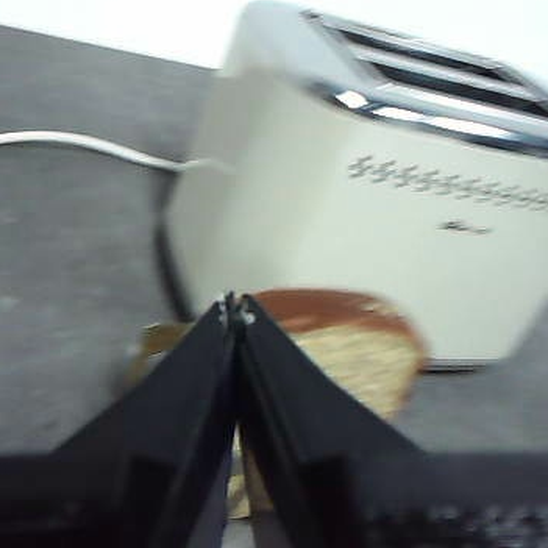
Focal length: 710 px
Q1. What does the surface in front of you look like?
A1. It is a dark grey, slightly mottled surface.

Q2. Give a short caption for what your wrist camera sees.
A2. Black gripper near a white toaster

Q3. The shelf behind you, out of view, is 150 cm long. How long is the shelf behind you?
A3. The shelf behind you is 150 cm long.

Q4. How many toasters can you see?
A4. You can see one toaster.

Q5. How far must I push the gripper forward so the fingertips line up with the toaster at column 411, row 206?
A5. 22.5 cm

